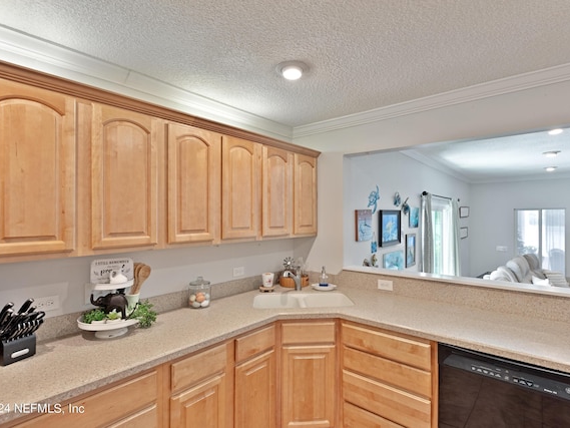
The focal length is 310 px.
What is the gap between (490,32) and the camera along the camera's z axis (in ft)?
4.79

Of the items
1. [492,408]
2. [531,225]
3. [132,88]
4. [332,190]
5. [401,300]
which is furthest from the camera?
[531,225]

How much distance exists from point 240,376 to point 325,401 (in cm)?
65

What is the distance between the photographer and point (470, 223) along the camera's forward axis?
7.09 meters

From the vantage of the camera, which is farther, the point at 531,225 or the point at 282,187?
the point at 531,225

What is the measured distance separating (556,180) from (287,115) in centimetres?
644

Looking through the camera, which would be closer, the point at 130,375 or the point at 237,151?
the point at 130,375

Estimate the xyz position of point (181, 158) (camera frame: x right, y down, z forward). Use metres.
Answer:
(-0.61, -0.33, 1.89)

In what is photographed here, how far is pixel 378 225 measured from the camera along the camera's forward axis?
3.45m

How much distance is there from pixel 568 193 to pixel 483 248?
1.86 meters

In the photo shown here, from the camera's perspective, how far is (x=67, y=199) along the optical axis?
4.76 ft

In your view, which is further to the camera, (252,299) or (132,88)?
(252,299)

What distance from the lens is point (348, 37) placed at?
153 centimetres

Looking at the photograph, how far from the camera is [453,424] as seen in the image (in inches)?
64.4

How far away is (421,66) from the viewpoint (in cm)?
181

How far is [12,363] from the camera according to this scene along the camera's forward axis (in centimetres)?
136

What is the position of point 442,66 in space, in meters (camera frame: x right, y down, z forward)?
(0.92, -0.86, 1.80)

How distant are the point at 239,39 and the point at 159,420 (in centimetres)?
185

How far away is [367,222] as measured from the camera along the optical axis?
3.12m

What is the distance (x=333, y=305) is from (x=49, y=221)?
6.49 ft

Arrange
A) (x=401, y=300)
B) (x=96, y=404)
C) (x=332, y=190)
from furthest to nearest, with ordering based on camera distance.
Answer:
(x=332, y=190)
(x=401, y=300)
(x=96, y=404)

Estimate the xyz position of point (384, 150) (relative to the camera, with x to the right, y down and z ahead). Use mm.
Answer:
(823, -523, 2571)

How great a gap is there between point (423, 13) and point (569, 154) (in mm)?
4334
